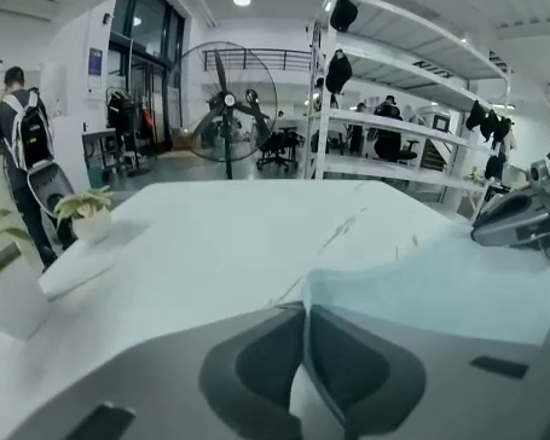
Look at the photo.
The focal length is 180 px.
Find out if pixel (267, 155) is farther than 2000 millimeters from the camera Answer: yes
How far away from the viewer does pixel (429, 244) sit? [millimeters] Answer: 215 millimeters
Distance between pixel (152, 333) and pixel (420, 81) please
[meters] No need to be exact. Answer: 1.90 meters
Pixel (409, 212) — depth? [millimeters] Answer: 319 millimeters
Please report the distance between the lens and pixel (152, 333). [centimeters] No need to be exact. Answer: 12 centimeters
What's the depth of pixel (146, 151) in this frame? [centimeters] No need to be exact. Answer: 371 centimeters
